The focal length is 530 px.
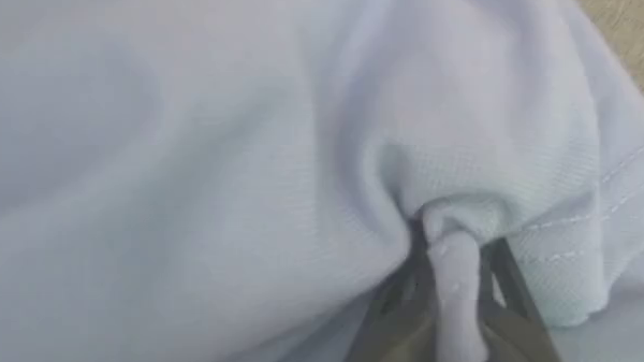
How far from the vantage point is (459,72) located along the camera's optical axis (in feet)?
0.344

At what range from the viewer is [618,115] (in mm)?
113

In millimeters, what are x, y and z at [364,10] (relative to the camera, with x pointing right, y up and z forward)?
(9, 35, 111)

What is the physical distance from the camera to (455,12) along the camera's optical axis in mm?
112

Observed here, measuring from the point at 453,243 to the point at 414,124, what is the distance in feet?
0.080

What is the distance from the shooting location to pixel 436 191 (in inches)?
3.91

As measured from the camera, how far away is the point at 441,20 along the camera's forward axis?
0.110m

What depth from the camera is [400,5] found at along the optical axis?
0.367 ft

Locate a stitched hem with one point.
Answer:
(608, 191)

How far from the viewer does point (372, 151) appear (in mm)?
103

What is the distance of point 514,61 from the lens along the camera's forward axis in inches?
4.21

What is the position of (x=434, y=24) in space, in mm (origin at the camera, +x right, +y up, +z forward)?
(24, 33, 110)
